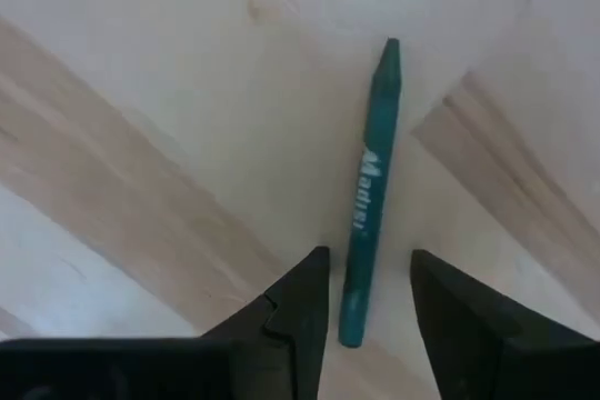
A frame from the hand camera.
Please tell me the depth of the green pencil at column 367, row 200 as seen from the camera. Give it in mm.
98 millimeters.
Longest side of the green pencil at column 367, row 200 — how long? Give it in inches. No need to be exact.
3 inches.
